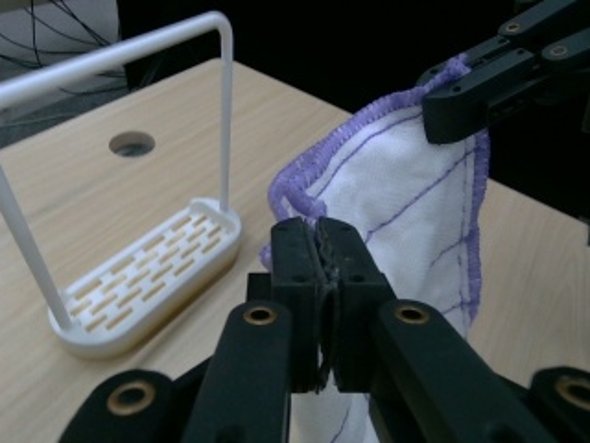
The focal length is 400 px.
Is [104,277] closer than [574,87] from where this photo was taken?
No

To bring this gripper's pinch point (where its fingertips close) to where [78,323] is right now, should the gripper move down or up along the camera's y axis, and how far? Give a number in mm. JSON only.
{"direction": "down", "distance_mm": 61}

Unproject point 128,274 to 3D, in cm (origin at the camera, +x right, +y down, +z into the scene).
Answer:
(-13.0, 4.1, 30.7)

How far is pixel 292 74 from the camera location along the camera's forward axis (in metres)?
1.07

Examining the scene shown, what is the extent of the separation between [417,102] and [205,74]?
0.48 meters

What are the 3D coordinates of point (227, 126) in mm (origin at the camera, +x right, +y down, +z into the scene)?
(-49, -70, 292)

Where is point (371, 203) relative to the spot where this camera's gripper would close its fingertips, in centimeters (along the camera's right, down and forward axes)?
(2.5, -1.4, 4.4)

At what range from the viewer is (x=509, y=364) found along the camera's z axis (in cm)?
32.4

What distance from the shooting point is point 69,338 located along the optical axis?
25.2 centimetres

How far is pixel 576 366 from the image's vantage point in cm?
33.2

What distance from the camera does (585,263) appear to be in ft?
1.37

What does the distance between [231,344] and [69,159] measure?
0.42 m

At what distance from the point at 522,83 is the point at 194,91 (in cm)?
46.1

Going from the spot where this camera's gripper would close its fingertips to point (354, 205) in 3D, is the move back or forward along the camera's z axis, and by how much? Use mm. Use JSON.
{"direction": "forward", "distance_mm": 39}

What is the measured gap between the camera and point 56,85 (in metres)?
0.16

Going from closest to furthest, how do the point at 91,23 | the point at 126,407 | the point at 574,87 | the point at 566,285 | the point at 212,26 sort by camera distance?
the point at 126,407 → the point at 574,87 → the point at 212,26 → the point at 566,285 → the point at 91,23

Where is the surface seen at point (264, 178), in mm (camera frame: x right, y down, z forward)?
(-33, -47, 433)

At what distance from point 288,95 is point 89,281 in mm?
380

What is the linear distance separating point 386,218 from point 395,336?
3.97 inches

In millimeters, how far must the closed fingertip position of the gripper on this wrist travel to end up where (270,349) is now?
56

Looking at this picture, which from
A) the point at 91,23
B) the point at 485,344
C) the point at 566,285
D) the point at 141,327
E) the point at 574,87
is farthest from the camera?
the point at 91,23

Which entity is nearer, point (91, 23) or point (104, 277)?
point (104, 277)

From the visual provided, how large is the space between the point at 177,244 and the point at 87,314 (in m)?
0.09

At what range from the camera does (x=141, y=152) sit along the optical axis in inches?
17.36

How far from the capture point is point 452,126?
0.503ft

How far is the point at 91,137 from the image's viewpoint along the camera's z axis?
43.4 cm

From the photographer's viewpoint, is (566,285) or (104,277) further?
(566,285)
